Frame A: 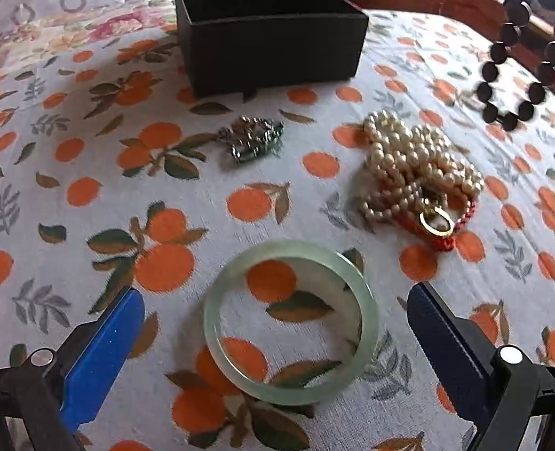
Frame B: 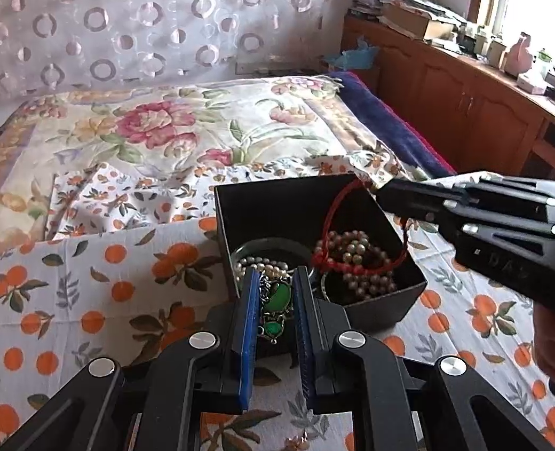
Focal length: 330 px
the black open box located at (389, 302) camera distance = 20 cm
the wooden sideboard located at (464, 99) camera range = 127 cm
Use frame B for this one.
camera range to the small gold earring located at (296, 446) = 17 cm
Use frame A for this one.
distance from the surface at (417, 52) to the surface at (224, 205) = 27 cm
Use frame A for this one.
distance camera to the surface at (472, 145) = 21 cm
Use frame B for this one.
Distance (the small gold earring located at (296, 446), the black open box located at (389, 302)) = 11 cm
